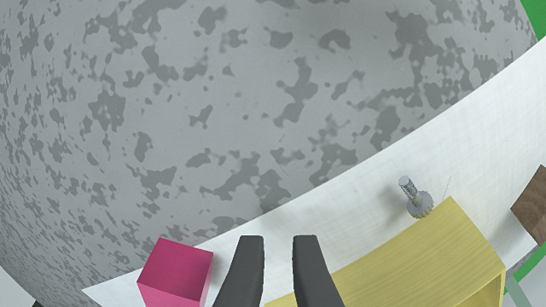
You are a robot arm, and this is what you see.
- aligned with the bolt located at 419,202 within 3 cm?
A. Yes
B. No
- B
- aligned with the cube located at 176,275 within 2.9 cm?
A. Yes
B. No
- B
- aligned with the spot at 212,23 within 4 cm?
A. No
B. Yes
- A
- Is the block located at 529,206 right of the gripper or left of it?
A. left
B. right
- B
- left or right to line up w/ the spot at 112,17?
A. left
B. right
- A
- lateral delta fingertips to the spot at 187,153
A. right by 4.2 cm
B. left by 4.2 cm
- B
